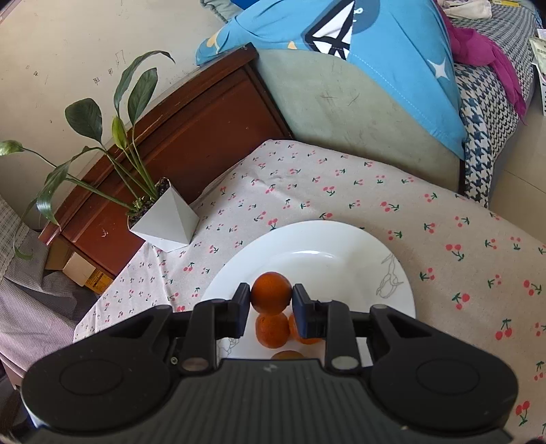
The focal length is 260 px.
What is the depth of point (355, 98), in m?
0.266
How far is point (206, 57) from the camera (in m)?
0.504
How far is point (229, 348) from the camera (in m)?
0.213
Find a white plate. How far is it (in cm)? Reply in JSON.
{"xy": [338, 261], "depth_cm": 21.2}
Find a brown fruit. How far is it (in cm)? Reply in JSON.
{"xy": [272, 289], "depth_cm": 13.9}
